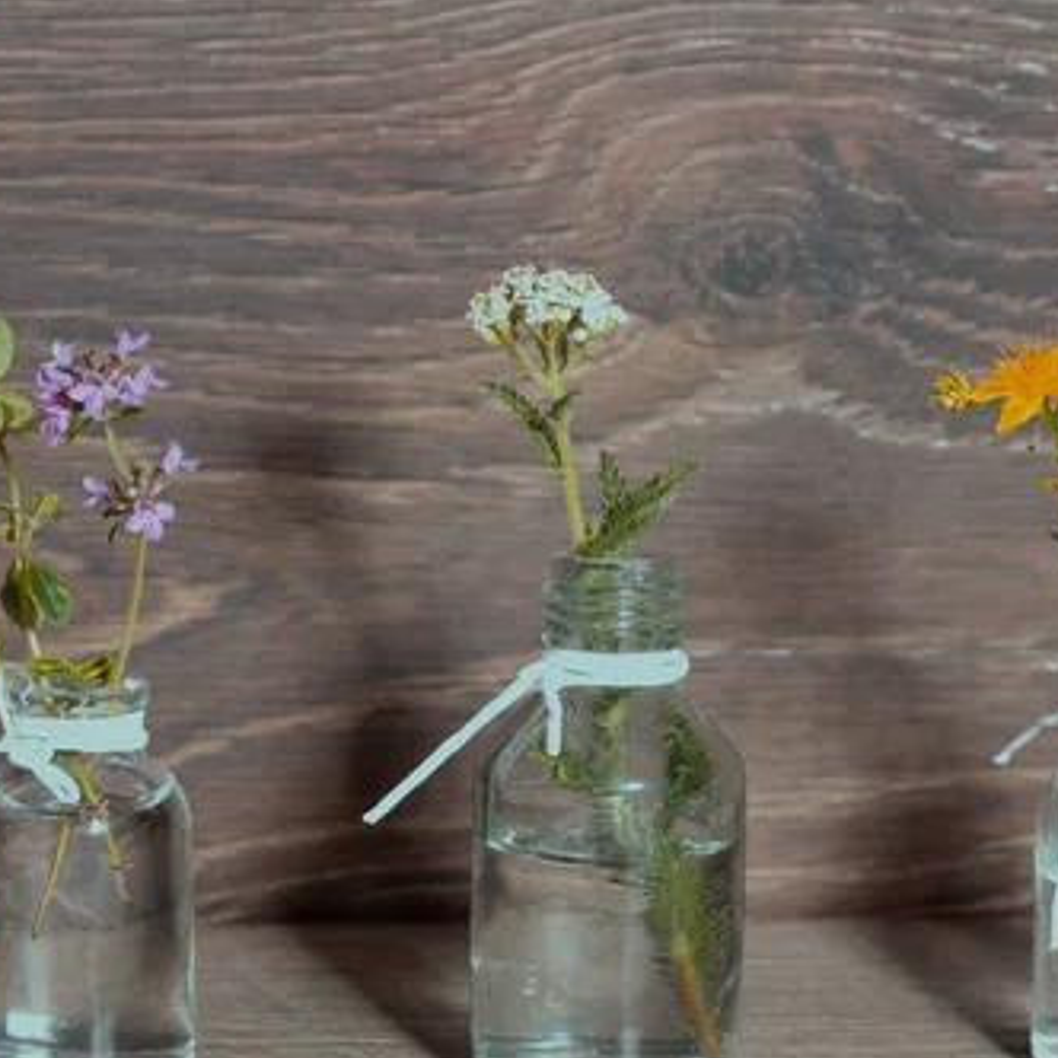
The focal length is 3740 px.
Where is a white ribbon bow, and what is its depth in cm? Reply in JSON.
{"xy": [549, 686], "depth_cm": 47.7}
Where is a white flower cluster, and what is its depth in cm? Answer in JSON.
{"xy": [546, 307], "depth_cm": 47.0}
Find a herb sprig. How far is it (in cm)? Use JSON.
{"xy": [623, 521], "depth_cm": 47.6}
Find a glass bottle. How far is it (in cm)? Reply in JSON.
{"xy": [610, 868], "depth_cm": 47.4}
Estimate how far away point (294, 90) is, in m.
0.54
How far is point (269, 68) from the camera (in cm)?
53.9
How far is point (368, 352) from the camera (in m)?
0.54
